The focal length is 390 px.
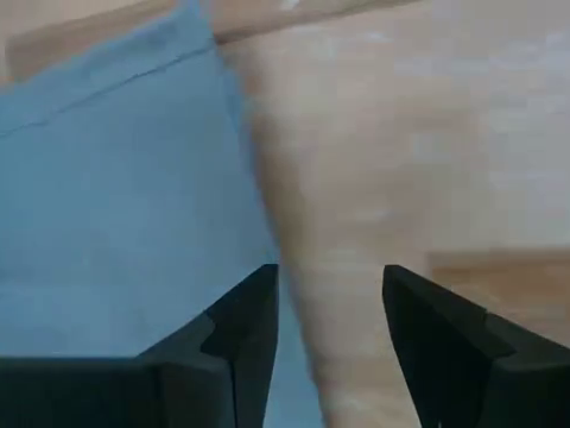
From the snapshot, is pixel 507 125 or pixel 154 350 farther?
pixel 507 125

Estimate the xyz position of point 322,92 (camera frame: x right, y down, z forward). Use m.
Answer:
(0.011, -0.035, 0.109)

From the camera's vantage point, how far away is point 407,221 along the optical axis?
0.11 metres

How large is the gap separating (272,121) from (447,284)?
0.227 feet

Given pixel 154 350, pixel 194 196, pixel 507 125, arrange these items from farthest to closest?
pixel 194 196, pixel 507 125, pixel 154 350

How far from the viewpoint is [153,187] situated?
13.2 centimetres

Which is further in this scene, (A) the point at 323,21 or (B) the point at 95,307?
(B) the point at 95,307

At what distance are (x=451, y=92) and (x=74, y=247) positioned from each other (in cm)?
13.8

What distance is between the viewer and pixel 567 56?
0.294 feet

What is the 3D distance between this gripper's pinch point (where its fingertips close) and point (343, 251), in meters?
0.01

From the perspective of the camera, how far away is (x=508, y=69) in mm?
94

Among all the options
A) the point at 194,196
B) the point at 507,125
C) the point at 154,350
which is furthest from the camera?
the point at 194,196

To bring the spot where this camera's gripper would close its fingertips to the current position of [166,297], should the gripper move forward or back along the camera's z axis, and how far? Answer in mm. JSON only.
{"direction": "forward", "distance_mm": 28}

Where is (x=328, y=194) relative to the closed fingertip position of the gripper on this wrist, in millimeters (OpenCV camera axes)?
(-2, -26, 5)

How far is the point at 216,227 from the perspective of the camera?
5.00 inches

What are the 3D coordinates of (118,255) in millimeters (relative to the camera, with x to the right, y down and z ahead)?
(-60, 15, 140)

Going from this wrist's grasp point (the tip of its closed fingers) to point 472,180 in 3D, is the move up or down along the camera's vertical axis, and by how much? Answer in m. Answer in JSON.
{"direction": "up", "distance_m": 0.029}

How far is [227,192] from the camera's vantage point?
124 mm

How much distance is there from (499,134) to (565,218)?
27 millimetres

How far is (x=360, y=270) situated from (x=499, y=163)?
0.157ft

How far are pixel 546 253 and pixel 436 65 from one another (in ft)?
0.19

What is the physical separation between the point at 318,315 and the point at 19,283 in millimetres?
121

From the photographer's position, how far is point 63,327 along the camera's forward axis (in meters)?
0.15

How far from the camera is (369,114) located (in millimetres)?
106

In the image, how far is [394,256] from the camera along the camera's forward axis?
11.0cm

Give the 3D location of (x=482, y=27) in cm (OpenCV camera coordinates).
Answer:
(5.0, -4.7, 9.4)

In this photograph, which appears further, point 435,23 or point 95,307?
point 95,307
